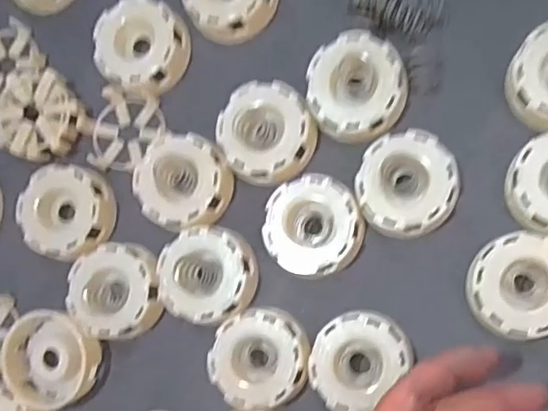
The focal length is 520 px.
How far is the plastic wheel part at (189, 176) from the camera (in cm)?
36.4
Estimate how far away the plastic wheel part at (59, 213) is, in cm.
37.6
